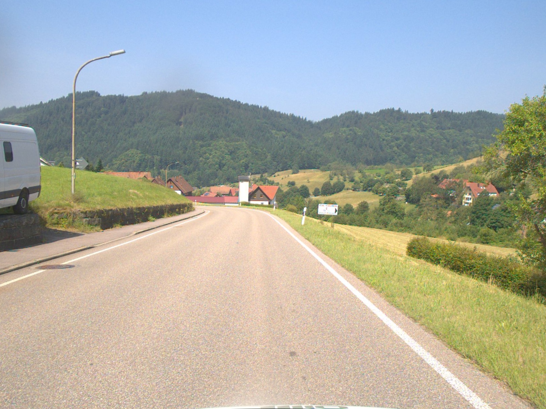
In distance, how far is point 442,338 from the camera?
6.22 m

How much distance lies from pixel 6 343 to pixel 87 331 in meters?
0.85

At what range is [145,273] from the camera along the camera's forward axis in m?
11.3

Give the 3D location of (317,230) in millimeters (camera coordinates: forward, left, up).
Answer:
(25051, -2020, -1113)

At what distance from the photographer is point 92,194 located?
28.7m

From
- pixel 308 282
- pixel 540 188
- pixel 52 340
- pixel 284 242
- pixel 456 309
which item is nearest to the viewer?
pixel 52 340

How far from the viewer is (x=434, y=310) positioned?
292 inches

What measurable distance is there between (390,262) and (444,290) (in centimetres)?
374

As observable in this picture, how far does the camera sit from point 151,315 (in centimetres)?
719

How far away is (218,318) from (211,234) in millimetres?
16550

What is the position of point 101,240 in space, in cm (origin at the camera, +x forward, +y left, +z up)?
(1951, 606, -123)

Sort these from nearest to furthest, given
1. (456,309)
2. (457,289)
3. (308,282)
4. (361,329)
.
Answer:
(361,329), (456,309), (457,289), (308,282)

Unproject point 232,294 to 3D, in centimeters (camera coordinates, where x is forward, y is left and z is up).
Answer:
(884, 65, -137)

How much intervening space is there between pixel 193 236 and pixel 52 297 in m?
13.9

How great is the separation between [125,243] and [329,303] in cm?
1216

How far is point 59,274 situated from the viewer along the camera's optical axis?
11162 millimetres

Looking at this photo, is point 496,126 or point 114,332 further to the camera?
point 496,126

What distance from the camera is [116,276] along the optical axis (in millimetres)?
10872

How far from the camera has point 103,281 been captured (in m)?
10.4

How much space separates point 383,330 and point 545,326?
1.79 m

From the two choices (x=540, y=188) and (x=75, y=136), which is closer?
(x=540, y=188)

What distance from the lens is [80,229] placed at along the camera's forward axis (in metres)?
21.8
